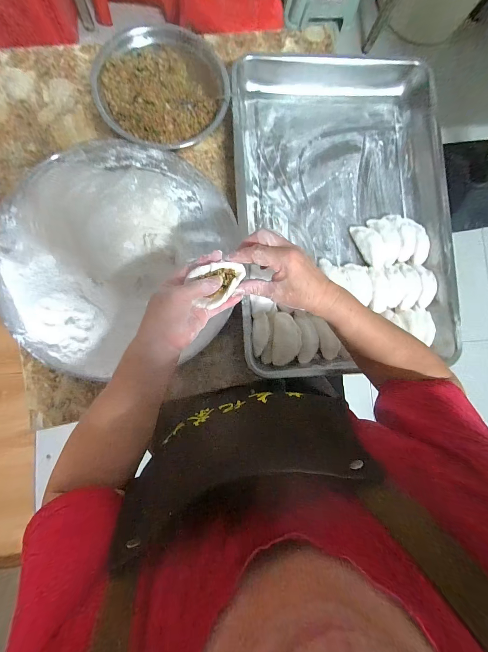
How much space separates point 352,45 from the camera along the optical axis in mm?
1204

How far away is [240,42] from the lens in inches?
21.25

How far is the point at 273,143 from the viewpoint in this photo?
52.3cm

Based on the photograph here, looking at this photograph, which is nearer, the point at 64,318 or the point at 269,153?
the point at 64,318

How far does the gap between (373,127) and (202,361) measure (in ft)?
1.930

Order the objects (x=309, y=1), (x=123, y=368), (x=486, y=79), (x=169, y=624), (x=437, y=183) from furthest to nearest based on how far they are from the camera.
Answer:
(x=486, y=79)
(x=309, y=1)
(x=437, y=183)
(x=123, y=368)
(x=169, y=624)

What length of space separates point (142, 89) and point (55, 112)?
0.176m

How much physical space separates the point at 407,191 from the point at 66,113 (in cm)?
67.8

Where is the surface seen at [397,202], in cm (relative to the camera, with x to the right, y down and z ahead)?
(31.1, -25.0, 53.7)

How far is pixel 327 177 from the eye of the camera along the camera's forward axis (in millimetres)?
532

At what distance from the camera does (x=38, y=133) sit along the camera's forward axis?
48.4 cm

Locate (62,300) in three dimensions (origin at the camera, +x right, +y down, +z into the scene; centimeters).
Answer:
(-31.3, -4.4, 45.6)

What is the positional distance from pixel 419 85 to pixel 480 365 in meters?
1.224

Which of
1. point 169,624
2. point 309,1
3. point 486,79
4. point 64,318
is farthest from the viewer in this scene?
point 486,79

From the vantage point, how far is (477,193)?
106.6 cm

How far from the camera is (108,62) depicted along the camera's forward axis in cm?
44.8

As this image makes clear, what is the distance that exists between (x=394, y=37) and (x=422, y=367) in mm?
1515

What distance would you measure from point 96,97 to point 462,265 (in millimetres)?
1485

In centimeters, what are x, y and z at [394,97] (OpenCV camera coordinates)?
(32.0, -48.4, 56.1)

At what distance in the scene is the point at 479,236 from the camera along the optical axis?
3.704ft

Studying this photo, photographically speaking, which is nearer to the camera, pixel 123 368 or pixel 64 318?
pixel 123 368

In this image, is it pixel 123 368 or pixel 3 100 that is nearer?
pixel 123 368

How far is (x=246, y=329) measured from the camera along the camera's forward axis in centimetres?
44.3
